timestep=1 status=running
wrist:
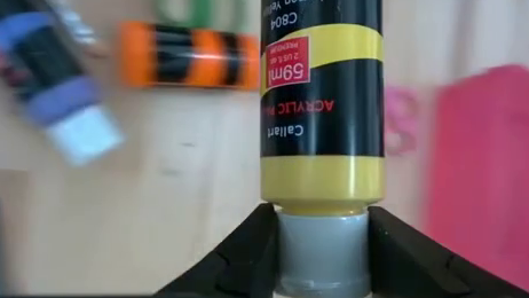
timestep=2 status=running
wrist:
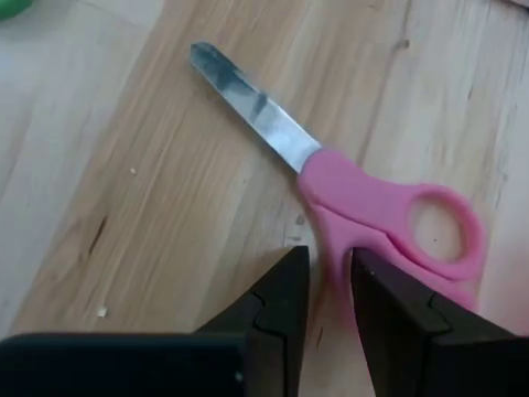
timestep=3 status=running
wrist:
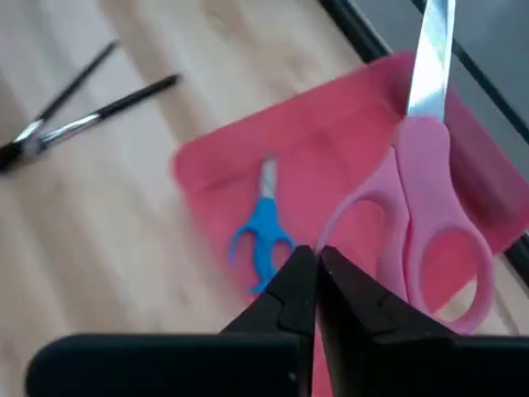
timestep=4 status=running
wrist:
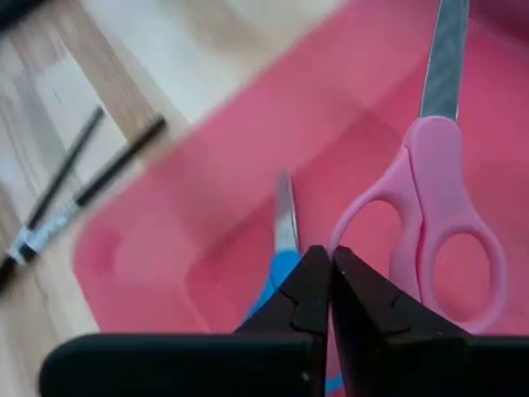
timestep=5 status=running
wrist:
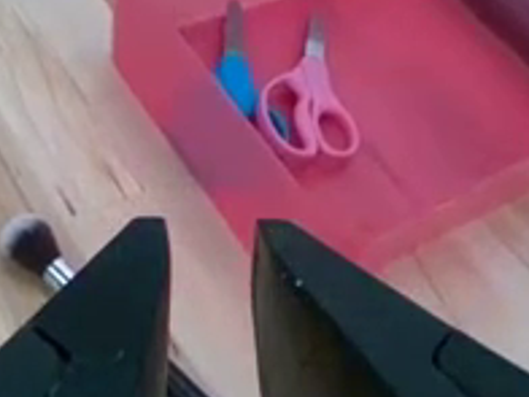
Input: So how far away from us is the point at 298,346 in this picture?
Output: 89 millimeters.
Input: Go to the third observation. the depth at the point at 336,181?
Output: 335 millimeters.
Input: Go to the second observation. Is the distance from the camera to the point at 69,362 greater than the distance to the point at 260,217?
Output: No.
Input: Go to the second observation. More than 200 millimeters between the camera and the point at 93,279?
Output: No.
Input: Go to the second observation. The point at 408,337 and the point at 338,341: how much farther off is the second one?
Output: 33 millimeters.
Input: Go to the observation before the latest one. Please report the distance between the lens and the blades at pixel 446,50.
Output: 120 millimeters.
